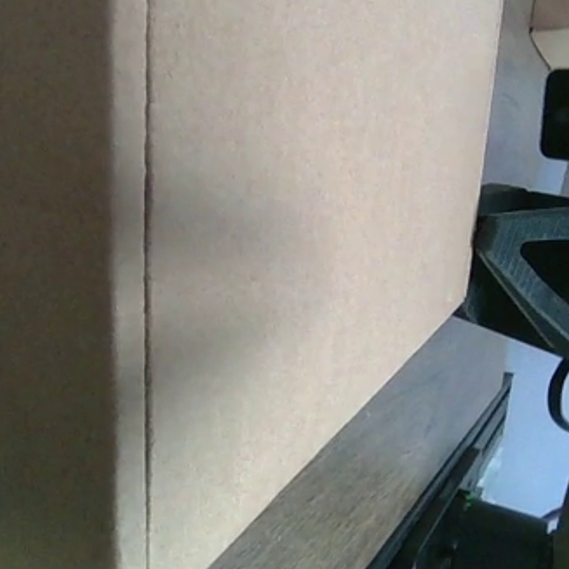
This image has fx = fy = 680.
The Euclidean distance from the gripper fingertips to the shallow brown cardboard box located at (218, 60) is 6.3 centimeters.
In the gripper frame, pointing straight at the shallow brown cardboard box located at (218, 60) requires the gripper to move up.
